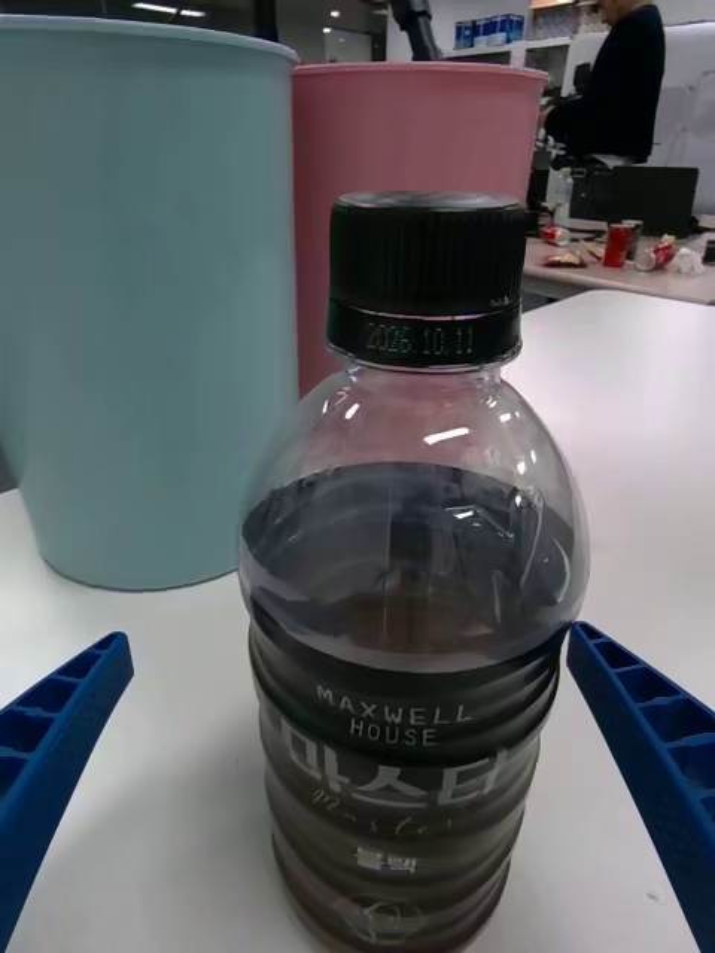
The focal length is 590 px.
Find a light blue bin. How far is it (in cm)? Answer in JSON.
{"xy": [148, 322], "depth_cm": 22.1}
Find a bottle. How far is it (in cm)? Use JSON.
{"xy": [410, 581], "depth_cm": 9.0}
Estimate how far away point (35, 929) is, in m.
0.161
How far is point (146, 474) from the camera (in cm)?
25.3
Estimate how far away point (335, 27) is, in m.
6.427
